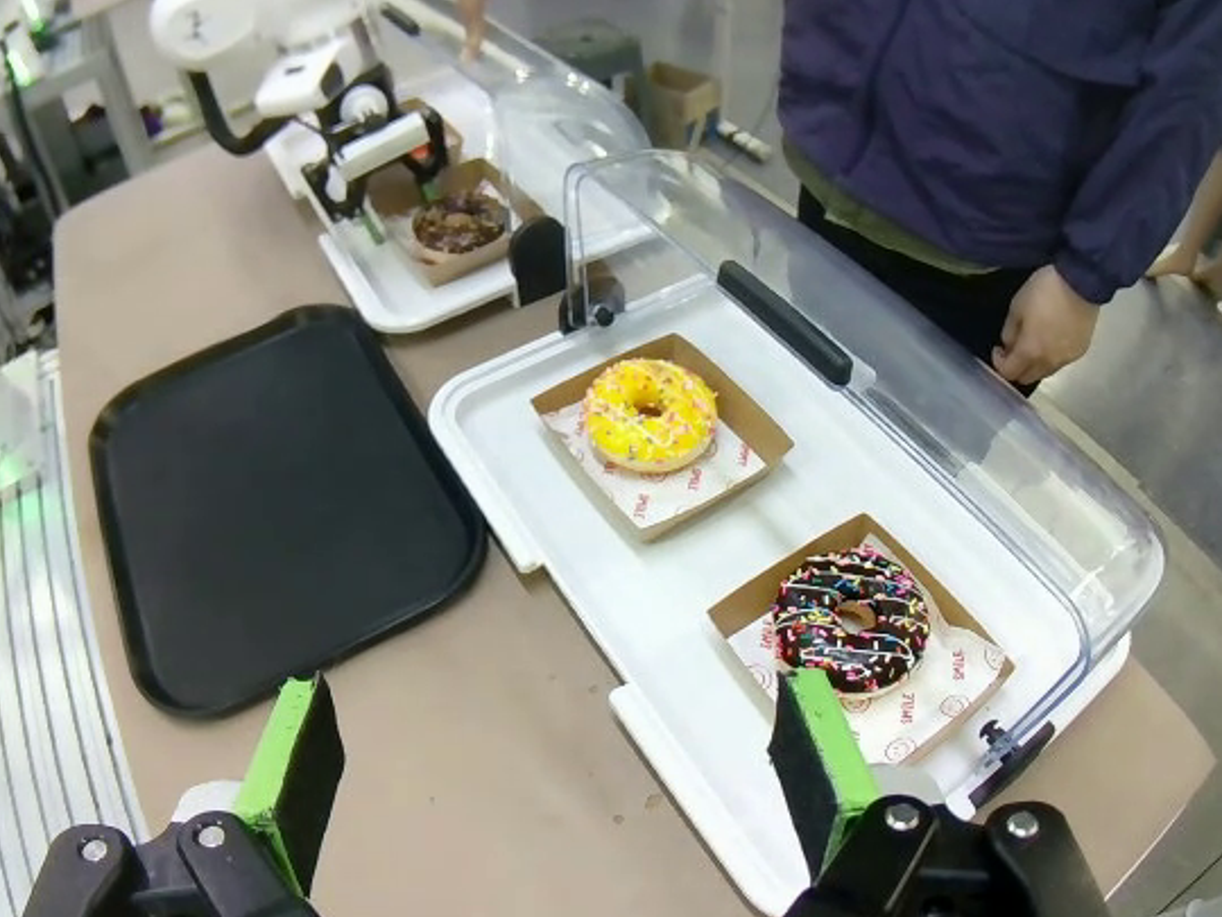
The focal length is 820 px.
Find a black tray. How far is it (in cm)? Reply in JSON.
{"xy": [286, 517], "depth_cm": 58.4}
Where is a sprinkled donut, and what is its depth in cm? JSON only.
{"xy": [865, 660], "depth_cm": 43.4}
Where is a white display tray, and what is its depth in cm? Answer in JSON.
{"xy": [639, 596], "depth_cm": 51.2}
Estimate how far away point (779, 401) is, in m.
0.583
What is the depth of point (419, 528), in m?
0.565
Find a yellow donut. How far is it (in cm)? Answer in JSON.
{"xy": [648, 410], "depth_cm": 58.8}
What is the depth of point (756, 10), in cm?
241.7
